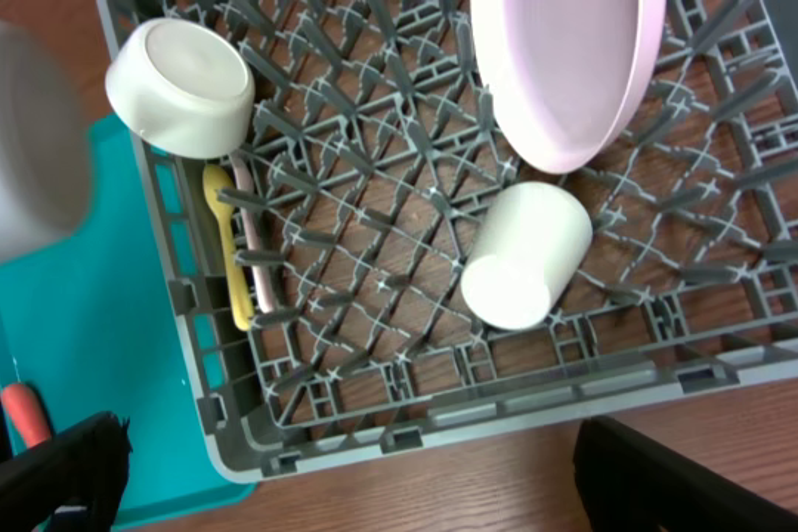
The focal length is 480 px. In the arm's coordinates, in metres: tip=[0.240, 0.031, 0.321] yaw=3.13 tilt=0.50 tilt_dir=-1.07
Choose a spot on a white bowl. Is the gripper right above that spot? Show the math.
White bowl: pixel (179, 79)
Spot straight below the gripper: (451, 305)
Offset right in the image ≈ -0.192 m
Offset up in the image ≈ 0.172 m
Image right, in the arm's axes = (cos(yaw), sin(yaw)) = (cos(3.13), sin(3.13)) = (-1.000, 0.012)
Image up, in the arm's axes = (-sin(yaw), cos(yaw)) = (-0.012, -1.000)
Move = offset right · image right + offset up · image up = -0.192 · (-1.000, 0.012) + 0.172 · (-0.012, -1.000) = (0.190, -0.174) m
New position = tip + move = (0.240, 0.031) + (0.190, -0.174) = (0.430, -0.143) m
Distance to move = √(0.190² + (-0.174)²) = 0.258 m
Lined up (within 0.02 m)? 0.258 ≥ 0.02, so no
